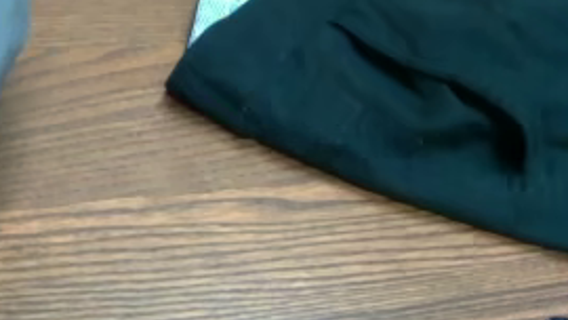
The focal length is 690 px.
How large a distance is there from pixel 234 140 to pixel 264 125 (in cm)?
1.8

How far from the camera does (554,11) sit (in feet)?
1.449

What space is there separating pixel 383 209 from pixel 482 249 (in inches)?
1.91

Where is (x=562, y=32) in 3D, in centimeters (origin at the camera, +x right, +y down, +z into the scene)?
(16.8, -7.8, 42.9)

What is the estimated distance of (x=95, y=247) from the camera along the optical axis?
0.956 feet

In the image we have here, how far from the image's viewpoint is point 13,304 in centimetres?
26.4

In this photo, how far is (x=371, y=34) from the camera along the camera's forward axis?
393 mm

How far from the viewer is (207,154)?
34.6 centimetres

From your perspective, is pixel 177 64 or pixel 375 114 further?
pixel 177 64

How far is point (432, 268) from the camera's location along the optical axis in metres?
0.323

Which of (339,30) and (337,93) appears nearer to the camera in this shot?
(337,93)

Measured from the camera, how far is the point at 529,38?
41.9 centimetres

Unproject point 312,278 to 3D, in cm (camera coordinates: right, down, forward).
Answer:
(1.1, 5.1, 30.4)

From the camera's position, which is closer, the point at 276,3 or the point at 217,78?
the point at 217,78

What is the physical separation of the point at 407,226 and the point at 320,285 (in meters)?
0.060

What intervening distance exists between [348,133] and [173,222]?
0.328 feet

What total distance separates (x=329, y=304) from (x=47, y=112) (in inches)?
6.72

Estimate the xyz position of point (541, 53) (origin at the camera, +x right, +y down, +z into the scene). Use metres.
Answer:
(0.149, -0.063, 0.412)

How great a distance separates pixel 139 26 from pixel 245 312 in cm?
20.7

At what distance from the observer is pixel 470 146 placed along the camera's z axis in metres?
0.361

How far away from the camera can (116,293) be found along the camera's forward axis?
27.8 cm
